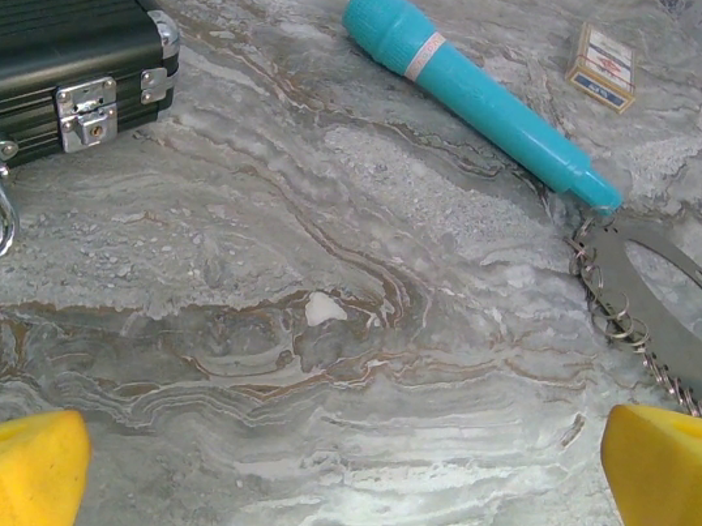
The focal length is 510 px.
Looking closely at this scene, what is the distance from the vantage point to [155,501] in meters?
0.194

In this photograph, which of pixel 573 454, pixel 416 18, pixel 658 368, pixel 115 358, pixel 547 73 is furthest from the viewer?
pixel 547 73

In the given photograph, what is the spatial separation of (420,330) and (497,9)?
36.2 cm

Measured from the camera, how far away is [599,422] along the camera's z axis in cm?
28.6

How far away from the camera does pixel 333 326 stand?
0.842 feet

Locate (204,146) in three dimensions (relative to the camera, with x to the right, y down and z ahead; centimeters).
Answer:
(-8.3, -6.5, 28.3)

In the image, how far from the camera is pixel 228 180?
278mm

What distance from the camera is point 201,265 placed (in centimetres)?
24.8

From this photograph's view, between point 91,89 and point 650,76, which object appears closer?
point 91,89

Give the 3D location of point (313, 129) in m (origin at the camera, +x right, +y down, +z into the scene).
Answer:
(-0.024, -0.084, 0.320)

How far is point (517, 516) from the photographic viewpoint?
0.243m

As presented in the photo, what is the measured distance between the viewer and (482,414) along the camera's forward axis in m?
0.262

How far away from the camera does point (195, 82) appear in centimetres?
30.5

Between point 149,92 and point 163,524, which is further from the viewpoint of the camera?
point 149,92

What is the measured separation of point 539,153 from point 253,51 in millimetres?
204

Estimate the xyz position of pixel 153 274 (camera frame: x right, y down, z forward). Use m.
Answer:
(-0.093, 0.005, 0.237)

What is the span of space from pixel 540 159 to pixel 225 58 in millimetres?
220

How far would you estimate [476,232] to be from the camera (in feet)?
1.063

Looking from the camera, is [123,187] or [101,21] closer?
[101,21]

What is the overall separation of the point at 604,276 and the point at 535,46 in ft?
0.800

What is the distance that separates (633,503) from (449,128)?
1.021 ft

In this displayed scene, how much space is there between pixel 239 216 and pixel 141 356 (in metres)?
0.089

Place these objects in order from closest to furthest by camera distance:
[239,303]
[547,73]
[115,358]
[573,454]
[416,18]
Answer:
[115,358] < [239,303] < [573,454] < [416,18] < [547,73]
